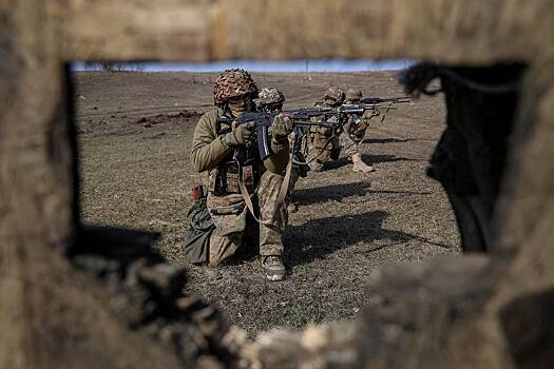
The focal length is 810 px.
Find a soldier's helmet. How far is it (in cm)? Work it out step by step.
Location: (233, 85)
Endpoints: (213, 92), (252, 79)
Span in the image = √((252 - 213)² + (92 - 79)²) = 41 px
True span ≈ 25.2 cm
Depth = focal length · true span / span in the image = 810 · 25.2 / 41 = 497.9 cm
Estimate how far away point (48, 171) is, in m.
2.376
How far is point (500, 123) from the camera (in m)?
2.576
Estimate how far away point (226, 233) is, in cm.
498.2
